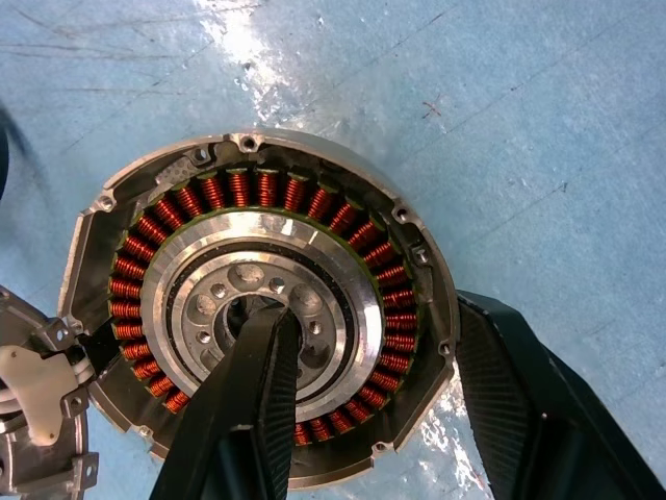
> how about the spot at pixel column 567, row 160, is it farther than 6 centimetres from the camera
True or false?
true
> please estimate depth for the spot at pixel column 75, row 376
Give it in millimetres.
Depth: 102 millimetres.
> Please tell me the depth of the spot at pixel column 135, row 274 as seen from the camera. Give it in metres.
Depth: 0.106 metres.
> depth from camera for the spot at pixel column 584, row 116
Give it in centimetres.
The camera is 12.2 centimetres from the spot at pixel column 584, row 116.
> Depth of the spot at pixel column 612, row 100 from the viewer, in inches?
About 4.7 inches from the camera.
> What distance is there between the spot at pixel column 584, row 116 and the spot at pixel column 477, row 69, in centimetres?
Best guess: 3.5 centimetres.
